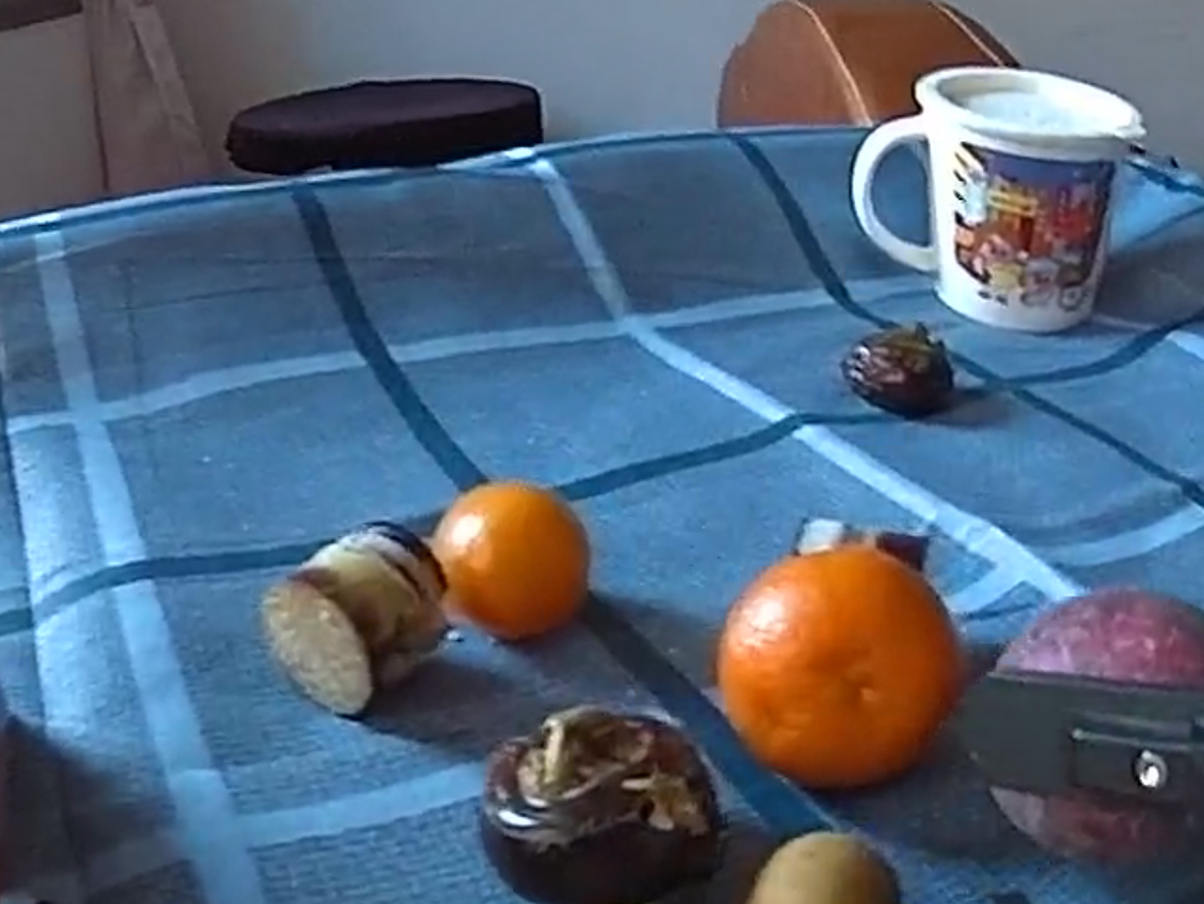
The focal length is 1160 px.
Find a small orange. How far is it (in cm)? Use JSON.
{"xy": [506, 546], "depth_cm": 26.1}
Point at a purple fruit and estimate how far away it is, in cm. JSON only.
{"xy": [1125, 631], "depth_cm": 16.9}
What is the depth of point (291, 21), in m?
2.32
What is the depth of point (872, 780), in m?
0.21
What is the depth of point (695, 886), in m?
0.19
